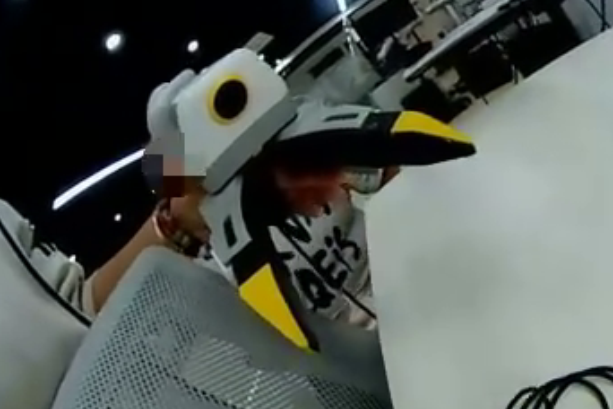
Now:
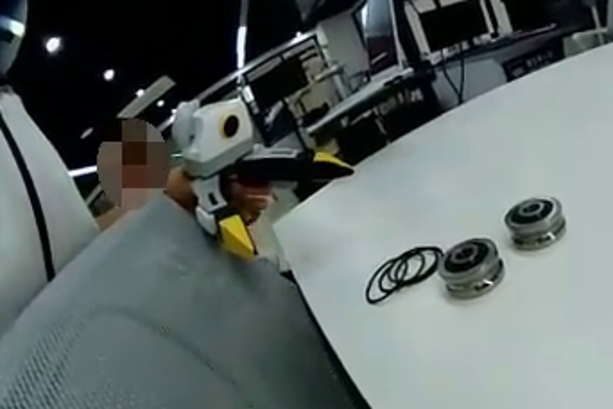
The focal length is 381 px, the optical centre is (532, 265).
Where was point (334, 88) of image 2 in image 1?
[448, 17]
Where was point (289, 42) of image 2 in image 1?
out of view
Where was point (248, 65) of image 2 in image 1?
[351, 7]
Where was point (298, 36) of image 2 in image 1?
out of view
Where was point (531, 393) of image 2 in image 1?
out of view
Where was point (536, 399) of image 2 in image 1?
out of view
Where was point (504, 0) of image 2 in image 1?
out of view
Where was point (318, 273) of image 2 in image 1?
[409, 346]
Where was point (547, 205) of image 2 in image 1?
out of view
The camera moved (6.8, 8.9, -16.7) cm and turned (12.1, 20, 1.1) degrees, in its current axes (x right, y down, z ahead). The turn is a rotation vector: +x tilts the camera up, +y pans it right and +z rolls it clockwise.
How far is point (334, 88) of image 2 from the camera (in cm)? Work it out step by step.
Match in image 1: (448, 17)
Lens distortion: too large to triangulate
Depth ≈ 424.4 cm
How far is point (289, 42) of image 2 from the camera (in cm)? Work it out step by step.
Match in image 1: out of view, so can't triangulate
Depth ≈ 409.8 cm
